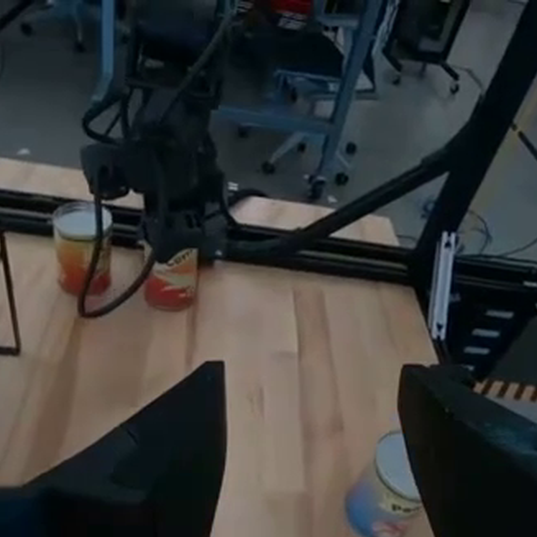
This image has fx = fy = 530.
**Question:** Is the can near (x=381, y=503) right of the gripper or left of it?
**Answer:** To grasp the can near (x=381, y=503), the jaws have to slide right.

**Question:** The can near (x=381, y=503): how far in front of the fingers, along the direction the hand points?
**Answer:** The forward distance from the fingertips along the approach axis to the can near (x=381, y=503) is 29.2 centimetres.

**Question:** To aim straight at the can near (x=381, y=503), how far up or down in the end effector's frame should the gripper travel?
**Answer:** Measured in the wrist cam image, the can near (x=381, y=503)'s vertical distance from the end effector's aim line is 28.1 centimetres down.

